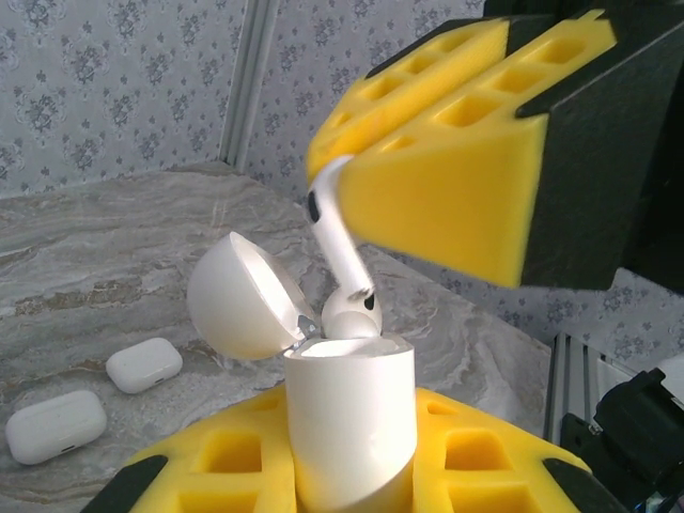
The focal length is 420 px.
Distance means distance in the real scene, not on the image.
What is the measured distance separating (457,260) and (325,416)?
41mm

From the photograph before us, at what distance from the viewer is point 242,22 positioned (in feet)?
2.516

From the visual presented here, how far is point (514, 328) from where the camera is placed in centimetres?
67.2

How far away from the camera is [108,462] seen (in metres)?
0.313

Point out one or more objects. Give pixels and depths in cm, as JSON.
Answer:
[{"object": "white charging case", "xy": [347, 417], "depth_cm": 6.0}, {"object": "earbud", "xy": [344, 257], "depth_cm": 8.1}]

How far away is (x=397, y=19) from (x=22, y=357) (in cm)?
67.9

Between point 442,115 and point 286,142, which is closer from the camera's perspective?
point 442,115

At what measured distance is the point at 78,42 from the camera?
21.38 inches

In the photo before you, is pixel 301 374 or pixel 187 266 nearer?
pixel 301 374

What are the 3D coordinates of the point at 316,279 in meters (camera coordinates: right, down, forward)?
(-0.044, 0.032, 0.609)

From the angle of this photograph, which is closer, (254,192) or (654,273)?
(654,273)

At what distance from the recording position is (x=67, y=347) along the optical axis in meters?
0.382

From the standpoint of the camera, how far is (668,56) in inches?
2.83

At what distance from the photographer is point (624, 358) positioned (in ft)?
2.237

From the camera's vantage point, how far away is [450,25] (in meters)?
0.120

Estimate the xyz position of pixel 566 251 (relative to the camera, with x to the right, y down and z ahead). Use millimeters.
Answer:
(45, -1, 85)

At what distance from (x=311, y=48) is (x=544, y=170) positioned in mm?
787

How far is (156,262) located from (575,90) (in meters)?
0.533
